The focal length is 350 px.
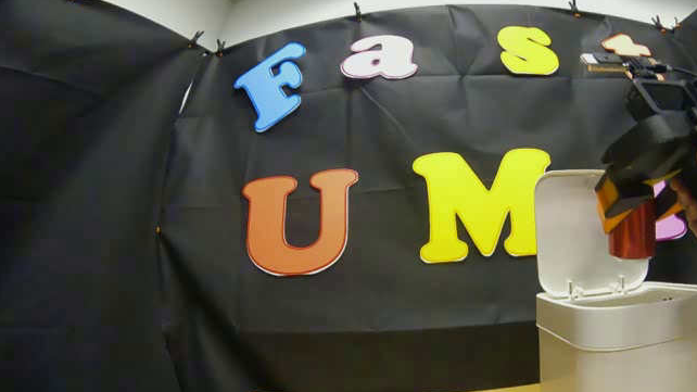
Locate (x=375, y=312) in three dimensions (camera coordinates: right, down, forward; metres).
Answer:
(0.054, 0.284, 0.710)

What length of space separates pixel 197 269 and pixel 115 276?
0.211 meters

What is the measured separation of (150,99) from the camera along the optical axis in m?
0.841

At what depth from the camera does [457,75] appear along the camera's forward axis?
89.5cm

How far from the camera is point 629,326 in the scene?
19.3cm

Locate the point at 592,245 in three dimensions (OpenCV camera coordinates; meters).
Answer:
(0.326, 0.060, 0.381)

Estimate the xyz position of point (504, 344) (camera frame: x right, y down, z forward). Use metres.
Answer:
(0.337, 0.360, 0.633)

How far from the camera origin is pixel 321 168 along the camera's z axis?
0.850 metres

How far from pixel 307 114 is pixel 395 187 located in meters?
0.332

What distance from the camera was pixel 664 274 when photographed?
587mm

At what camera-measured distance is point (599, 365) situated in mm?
201

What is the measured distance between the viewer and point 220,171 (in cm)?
87.0

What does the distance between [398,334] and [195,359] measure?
511mm

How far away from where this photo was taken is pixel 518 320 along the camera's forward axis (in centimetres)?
64.0

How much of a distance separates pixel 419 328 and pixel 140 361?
2.177 ft

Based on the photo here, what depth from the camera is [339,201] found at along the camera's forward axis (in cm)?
81.5

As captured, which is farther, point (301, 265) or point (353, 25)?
point (353, 25)

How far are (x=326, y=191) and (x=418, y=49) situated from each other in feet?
1.844

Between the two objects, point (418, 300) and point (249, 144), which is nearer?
point (418, 300)

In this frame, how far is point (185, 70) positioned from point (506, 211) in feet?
3.451
